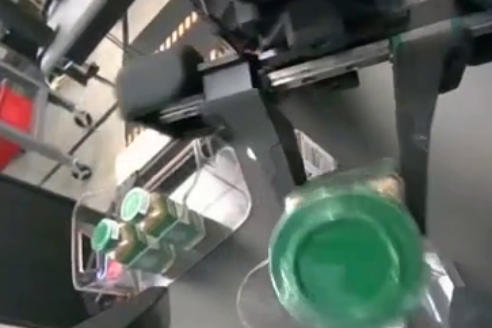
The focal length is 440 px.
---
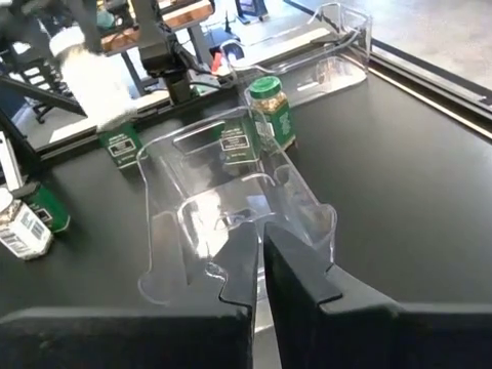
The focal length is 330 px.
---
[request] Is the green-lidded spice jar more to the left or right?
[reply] Left.
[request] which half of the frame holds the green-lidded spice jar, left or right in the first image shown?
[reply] Left.
